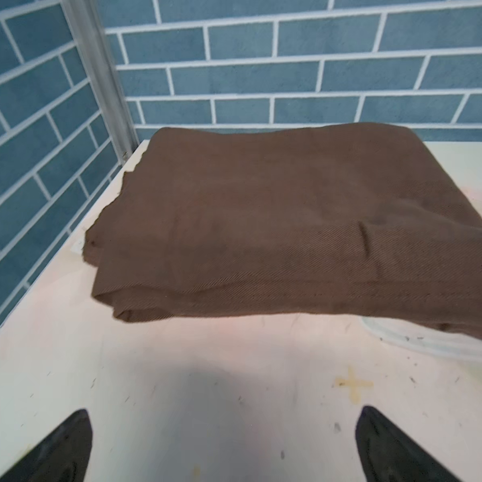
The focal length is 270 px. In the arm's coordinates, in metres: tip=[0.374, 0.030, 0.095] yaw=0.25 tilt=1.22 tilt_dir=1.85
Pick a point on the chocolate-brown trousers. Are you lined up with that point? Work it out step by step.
Chocolate-brown trousers: at (285, 225)
Where the gripper would land if lowered vertically: (229, 464)
Gap right in the image ≈ 0.053 m
Gap up in the image ≈ 0.152 m
Image right, in the arm's axes = (cos(yaw), sin(yaw)) = (cos(0.25), sin(0.25)) = (0.969, 0.247)
Image up, in the arm's axes = (-sin(yaw), cos(yaw)) = (-0.247, 0.969)
Move = gap right · image right + gap up · image up = 0.053 · (0.969, 0.247) + 0.152 · (-0.247, 0.969) = (0.014, 0.160) m
New position = tip + move = (0.374, 0.030) + (0.014, 0.160) = (0.388, 0.190) m
Distance to move = √(0.014² + 0.160²) = 0.161 m
Lined up (within 0.02 m)? 0.161 ≥ 0.02, so no
